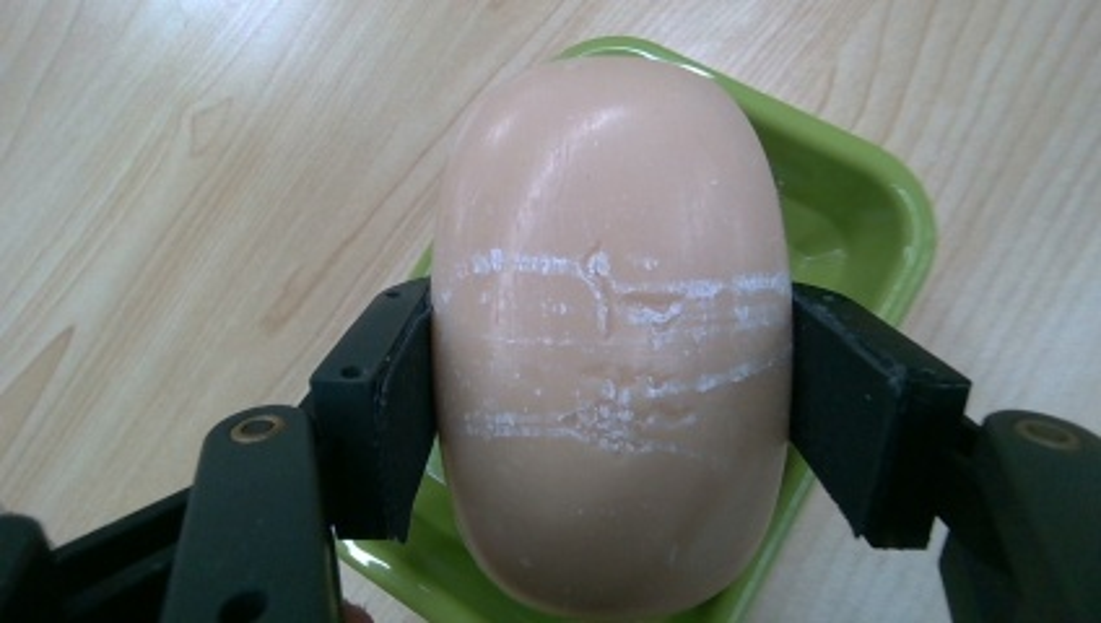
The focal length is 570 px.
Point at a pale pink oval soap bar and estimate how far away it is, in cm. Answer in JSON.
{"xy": [611, 338], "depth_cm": 7.3}
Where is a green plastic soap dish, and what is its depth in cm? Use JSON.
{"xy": [863, 206], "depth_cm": 12.1}
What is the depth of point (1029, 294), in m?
0.14
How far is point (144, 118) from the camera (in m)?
0.18
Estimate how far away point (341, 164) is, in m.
0.17
